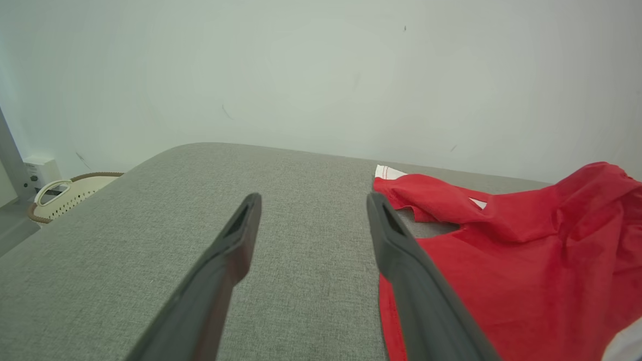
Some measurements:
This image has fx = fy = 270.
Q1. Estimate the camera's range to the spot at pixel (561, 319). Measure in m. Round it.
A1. 0.20 metres

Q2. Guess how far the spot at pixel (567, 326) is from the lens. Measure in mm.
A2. 197 millimetres

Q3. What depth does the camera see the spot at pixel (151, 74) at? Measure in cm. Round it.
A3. 60 centimetres

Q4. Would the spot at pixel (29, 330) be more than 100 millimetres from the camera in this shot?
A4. yep

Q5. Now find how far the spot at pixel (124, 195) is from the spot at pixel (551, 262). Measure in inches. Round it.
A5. 18 inches

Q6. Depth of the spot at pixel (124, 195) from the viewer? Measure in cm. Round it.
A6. 32 centimetres

